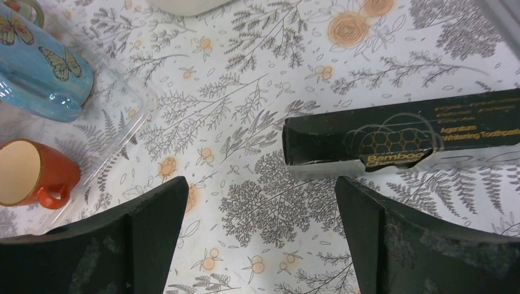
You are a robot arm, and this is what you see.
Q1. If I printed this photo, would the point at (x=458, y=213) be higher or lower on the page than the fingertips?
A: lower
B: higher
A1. A

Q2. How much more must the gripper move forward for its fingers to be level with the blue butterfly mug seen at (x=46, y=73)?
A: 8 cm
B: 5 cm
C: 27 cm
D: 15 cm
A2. D

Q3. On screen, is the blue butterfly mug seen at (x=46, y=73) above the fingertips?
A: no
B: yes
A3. B

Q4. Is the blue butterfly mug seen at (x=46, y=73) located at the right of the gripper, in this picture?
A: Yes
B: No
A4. B

